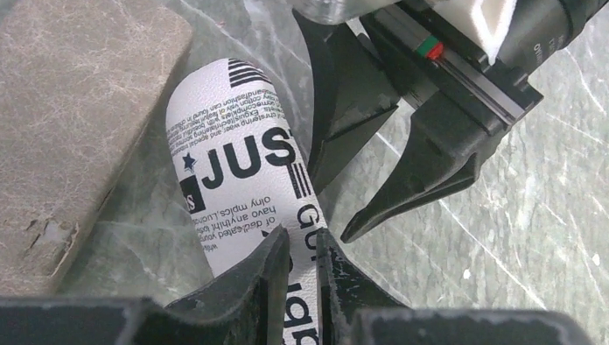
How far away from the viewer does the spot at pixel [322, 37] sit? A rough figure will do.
14 centimeters

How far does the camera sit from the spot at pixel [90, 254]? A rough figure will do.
19 centimeters

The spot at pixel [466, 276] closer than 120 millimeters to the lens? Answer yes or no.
No

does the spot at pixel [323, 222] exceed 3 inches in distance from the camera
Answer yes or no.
Yes

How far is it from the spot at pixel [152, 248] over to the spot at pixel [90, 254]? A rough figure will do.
3 centimeters

